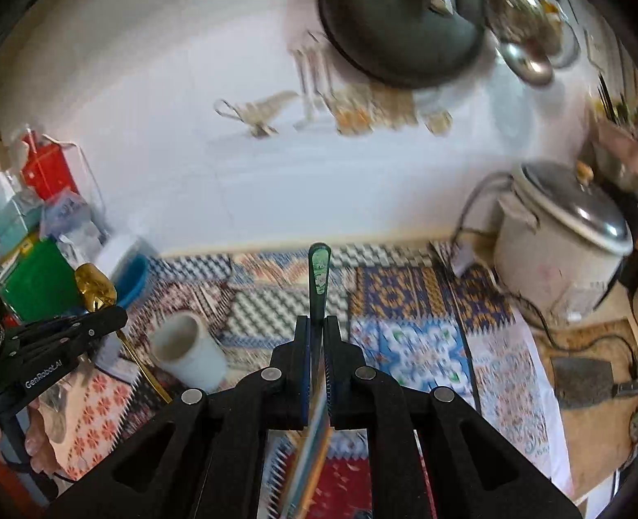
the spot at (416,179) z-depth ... 394 millimetres
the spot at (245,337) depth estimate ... 381 millimetres
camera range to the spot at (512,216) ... 267 millimetres
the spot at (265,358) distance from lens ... 347 millimetres
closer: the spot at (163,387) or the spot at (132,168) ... The spot at (163,387)
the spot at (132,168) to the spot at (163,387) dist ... 418 millimetres
